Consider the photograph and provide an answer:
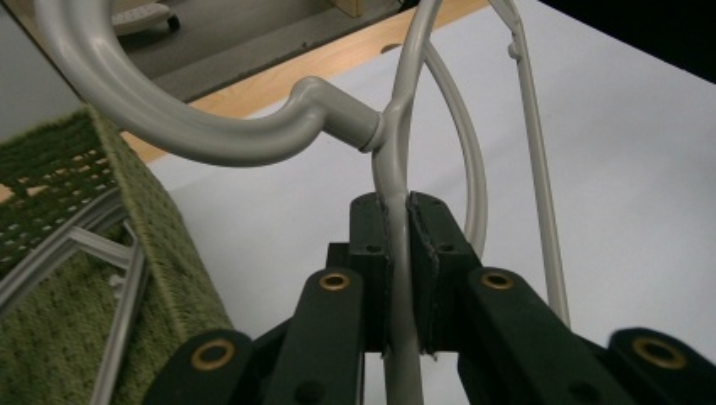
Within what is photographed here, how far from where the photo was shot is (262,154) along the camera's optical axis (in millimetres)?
79

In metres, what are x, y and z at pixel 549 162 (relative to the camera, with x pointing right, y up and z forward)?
(0.204, 0.041, 0.384)

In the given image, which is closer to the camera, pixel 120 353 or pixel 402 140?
pixel 402 140

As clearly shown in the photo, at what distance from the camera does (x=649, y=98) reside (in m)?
0.43

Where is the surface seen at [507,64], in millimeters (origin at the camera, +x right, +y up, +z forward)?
(199, 180, 479)

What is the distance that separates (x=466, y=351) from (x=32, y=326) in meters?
0.36

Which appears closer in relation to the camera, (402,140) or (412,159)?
(402,140)

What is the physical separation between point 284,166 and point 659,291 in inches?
14.06

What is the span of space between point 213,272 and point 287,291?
0.228 ft

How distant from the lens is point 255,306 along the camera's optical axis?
303mm

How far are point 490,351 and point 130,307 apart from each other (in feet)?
1.01

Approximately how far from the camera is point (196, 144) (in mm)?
71

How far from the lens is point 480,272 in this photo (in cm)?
7.2

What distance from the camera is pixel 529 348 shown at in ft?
0.18

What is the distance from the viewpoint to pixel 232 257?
0.33 m

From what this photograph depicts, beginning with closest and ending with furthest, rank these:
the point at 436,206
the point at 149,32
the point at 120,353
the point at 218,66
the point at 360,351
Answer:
the point at 360,351
the point at 436,206
the point at 120,353
the point at 218,66
the point at 149,32

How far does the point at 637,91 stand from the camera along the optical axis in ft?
1.45
